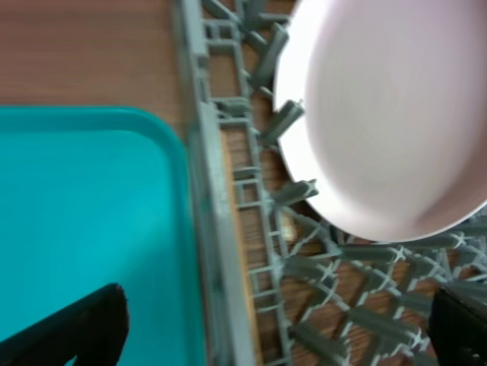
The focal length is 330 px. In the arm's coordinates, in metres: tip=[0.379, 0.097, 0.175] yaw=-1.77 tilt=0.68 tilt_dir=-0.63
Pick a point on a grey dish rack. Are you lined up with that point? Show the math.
Grey dish rack: at (221, 31)
Where the gripper would land if lowered straight down: (230, 276)
Error right in the picture ≈ 0.001 m
Error up in the picture ≈ 0.193 m
Picture right, in the arm's axes = (cos(yaw), sin(yaw)) = (cos(-1.77), sin(-1.77)) = (-0.198, -0.980)
Picture up, in the arm's axes = (-sin(yaw), cos(yaw)) = (0.980, -0.198)
Move = error right · picture right + error up · picture up = 0.001 · (-0.198, -0.980) + 0.193 · (0.980, -0.198) = (0.189, -0.039) m
Target = tip + move = (0.379, 0.097) + (0.189, -0.039) = (0.568, 0.058) m
Distance to move = √(0.189² + (-0.039)²) = 0.193 m
Lined up (within 0.02 m)? 0.193 ≥ 0.02, so no
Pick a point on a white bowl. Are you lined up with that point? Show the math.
White bowl: at (421, 77)
Where the gripper would land if lowered straight down: (230, 276)
Error right in the picture ≈ 0.119 m
Error up in the picture ≈ 0.123 m
Picture right, in the arm's axes = (cos(yaw), sin(yaw)) = (cos(-1.77), sin(-1.77)) = (-0.198, -0.980)
Picture up, in the arm's axes = (-sin(yaw), cos(yaw)) = (0.980, -0.198)
Move = error right · picture right + error up · picture up = 0.119 · (-0.198, -0.980) + 0.123 · (0.980, -0.198) = (0.097, -0.141) m
Target = tip + move = (0.379, 0.097) + (0.097, -0.141) = (0.476, -0.044) m
Distance to move = √(0.097² + (-0.141)²) = 0.171 m
Lined up (within 0.02 m)? 0.171 ≥ 0.02, so no
